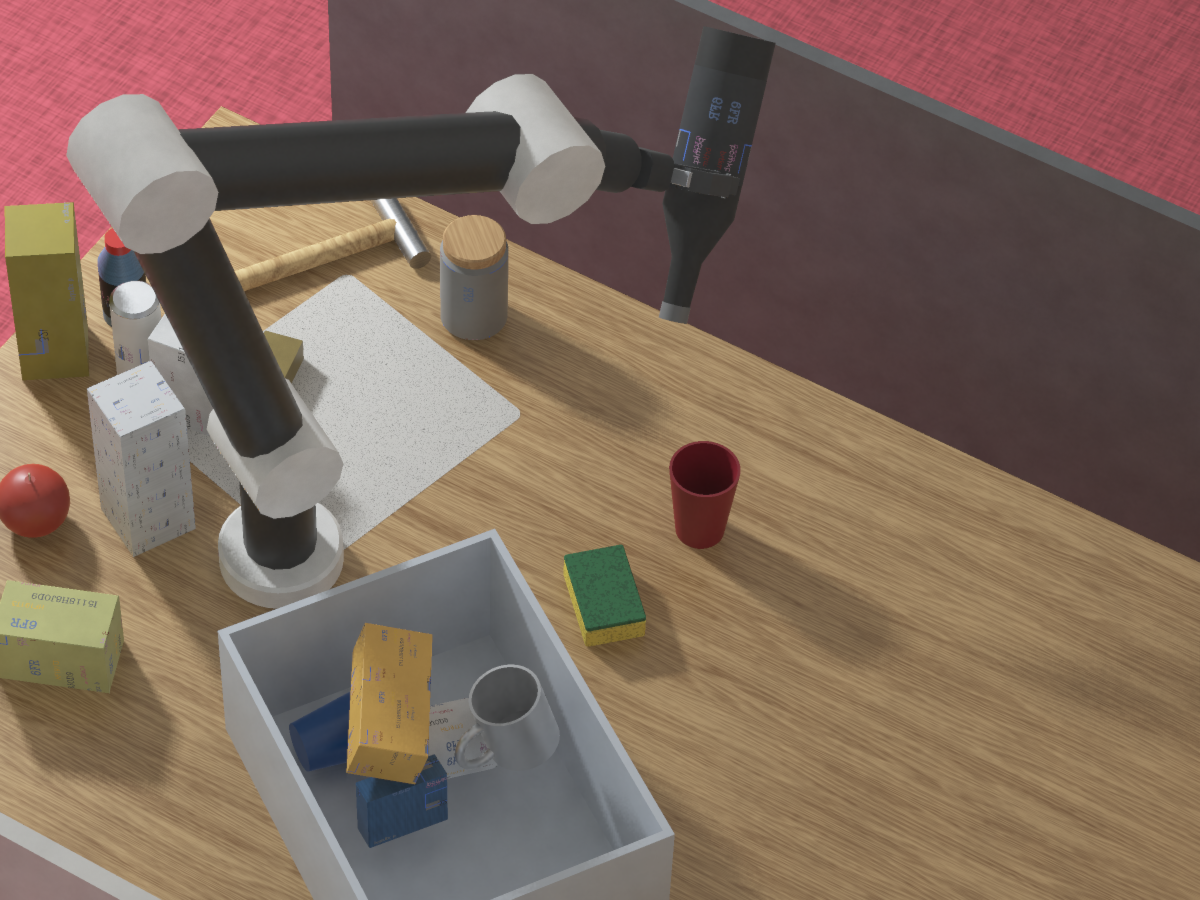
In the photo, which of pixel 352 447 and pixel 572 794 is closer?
pixel 572 794

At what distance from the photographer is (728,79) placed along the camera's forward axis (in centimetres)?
389.0

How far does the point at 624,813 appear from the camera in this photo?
3.732 meters

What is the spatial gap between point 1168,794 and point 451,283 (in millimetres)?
946

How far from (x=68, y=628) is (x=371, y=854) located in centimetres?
38.6

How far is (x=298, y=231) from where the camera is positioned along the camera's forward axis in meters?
4.313

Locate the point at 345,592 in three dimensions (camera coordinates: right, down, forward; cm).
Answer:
(-25.2, 14.1, 379.5)

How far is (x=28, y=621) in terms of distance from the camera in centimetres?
387.1

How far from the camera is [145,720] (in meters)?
3.895

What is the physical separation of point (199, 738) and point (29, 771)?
0.173m

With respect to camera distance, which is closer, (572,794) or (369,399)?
(572,794)

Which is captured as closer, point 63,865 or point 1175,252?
point 63,865

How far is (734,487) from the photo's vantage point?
3978 mm

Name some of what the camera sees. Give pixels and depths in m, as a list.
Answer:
- bottle [714, 148]: 3.898 m
- sponge [604, 595]: 3.969 m

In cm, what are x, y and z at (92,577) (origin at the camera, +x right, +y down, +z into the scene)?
(-53.0, 13.3, 400.5)

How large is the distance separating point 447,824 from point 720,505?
450 mm

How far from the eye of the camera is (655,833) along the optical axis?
3.656 meters

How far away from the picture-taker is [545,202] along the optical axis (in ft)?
12.044
